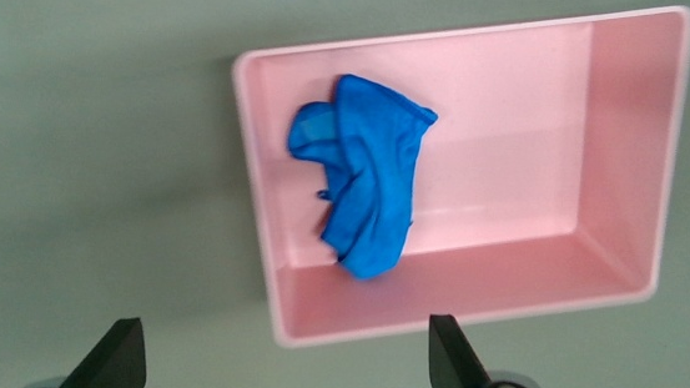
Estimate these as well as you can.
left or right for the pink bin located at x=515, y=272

right

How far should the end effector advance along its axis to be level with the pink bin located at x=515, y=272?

roughly 11.0 inches

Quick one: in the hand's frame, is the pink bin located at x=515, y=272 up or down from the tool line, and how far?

down: 3.5 inches

